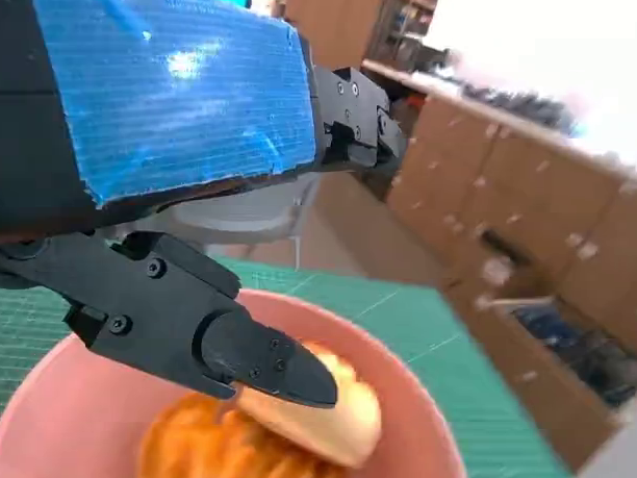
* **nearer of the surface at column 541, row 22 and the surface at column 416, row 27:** the surface at column 541, row 22
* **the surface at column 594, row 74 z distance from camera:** 189 centimeters
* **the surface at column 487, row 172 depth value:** 201 centimeters
